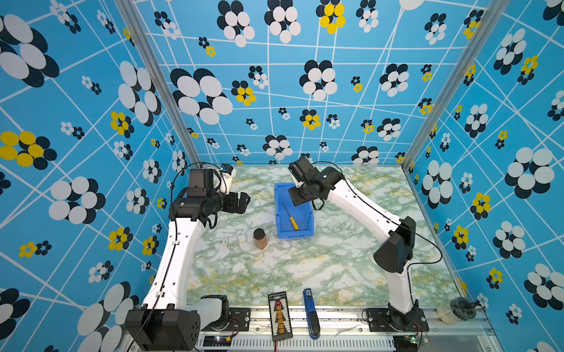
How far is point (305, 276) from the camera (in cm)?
84.9
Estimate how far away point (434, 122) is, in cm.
100.4
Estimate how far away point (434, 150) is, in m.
1.017
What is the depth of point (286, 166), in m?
1.231
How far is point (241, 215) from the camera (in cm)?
102.4
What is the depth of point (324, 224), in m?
0.989
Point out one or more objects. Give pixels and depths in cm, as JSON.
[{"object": "brown jar black lid", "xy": [260, 237], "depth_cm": 85.0}]
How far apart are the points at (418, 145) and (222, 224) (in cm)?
105.3
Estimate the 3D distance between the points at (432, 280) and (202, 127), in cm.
120.4
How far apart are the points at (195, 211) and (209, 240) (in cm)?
50.6
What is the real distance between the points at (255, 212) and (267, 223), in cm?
8.3
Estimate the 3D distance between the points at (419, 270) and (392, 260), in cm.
46.9
